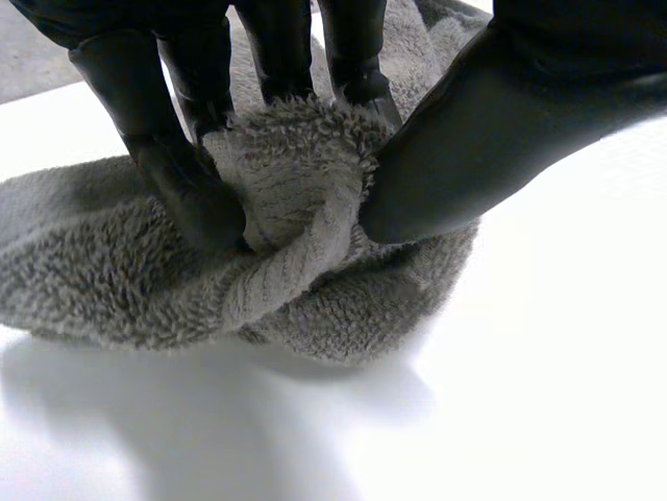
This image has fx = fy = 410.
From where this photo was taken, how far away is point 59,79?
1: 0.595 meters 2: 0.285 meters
1: 0.595 meters
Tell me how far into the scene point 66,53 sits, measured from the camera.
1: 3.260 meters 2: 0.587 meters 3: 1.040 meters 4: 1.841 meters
2: 0.587 meters
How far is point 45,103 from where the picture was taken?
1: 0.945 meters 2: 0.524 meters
2: 0.524 meters
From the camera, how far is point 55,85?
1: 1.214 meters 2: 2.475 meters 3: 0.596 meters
3: 0.596 meters
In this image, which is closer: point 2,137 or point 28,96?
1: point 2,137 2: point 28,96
1: point 2,137
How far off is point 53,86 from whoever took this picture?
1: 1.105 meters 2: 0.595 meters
2: 0.595 meters
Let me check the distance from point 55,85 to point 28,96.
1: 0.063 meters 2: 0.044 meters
2: 0.044 meters
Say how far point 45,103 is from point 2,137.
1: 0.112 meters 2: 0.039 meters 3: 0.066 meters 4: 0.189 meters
1: 0.112 meters
